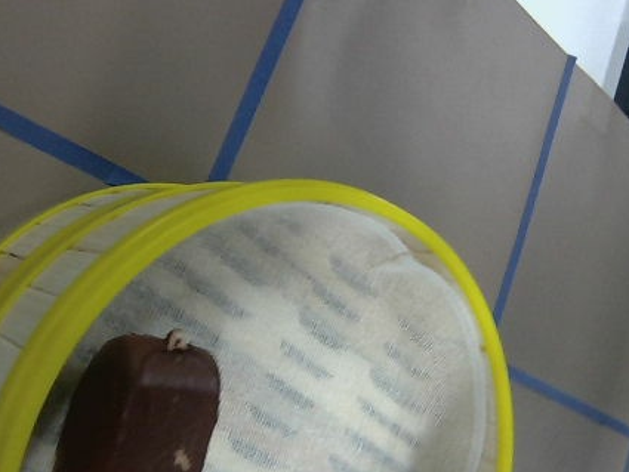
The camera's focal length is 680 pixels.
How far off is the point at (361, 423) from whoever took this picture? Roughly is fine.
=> 29cm.
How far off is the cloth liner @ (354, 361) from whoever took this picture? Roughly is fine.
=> 29cm.
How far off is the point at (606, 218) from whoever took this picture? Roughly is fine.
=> 57cm.
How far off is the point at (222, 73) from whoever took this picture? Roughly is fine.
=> 35cm.
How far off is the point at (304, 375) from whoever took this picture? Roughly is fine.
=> 27cm.
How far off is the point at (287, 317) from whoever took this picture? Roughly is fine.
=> 27cm.
